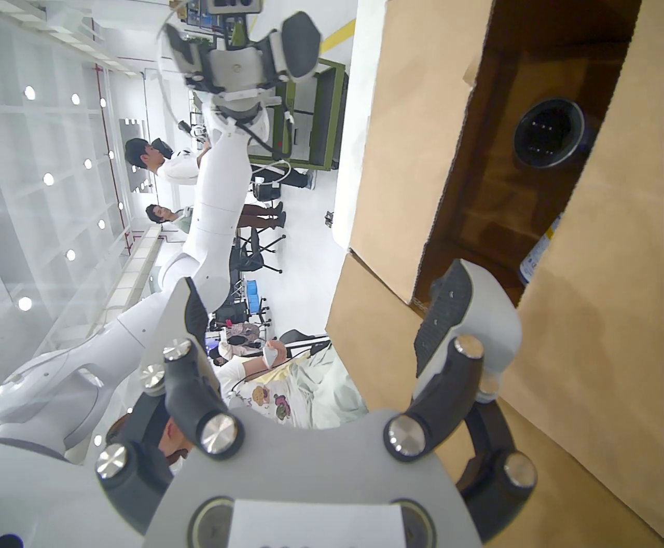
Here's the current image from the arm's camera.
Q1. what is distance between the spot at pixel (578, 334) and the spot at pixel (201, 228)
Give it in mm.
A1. 466

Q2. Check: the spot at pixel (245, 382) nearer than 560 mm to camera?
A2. No

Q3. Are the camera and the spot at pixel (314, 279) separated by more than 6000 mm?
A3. No

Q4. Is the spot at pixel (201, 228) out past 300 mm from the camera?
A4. Yes

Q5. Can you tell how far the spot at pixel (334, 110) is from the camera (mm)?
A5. 1567

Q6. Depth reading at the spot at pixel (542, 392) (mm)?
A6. 113

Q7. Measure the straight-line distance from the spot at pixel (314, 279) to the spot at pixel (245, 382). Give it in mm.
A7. 1544

